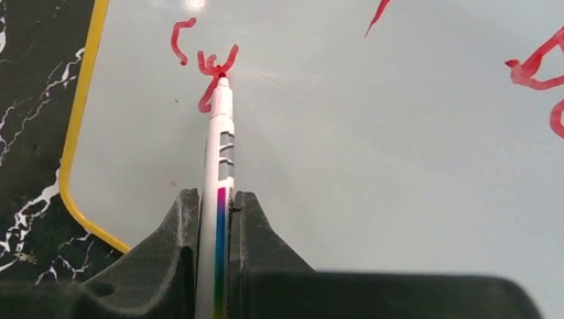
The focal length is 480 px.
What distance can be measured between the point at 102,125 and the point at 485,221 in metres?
0.18

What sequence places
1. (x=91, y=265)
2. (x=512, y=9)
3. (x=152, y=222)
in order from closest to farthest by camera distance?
(x=512, y=9) < (x=152, y=222) < (x=91, y=265)

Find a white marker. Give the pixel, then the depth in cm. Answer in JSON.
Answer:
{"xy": [218, 142], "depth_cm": 15.8}

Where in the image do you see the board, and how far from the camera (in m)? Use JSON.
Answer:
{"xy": [394, 164], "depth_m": 0.192}

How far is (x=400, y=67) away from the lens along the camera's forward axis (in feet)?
0.58

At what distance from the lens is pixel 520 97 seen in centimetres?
16.8

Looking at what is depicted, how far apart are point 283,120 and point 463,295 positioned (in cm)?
16.7

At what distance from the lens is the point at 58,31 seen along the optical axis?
0.33m

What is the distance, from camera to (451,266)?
0.667 feet

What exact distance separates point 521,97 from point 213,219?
115 millimetres

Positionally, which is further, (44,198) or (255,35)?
(44,198)

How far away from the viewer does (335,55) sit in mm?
181

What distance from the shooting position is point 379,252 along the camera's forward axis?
0.21 m

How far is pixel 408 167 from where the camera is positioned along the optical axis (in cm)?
19.1

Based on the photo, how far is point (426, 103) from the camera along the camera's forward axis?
0.586 feet

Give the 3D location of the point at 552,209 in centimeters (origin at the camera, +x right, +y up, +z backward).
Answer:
(9.8, -1.8, -18.1)

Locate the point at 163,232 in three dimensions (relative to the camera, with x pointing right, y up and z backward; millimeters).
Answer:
(-26, -16, -105)

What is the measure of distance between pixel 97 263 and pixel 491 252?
0.704 ft

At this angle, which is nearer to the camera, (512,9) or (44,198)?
(512,9)
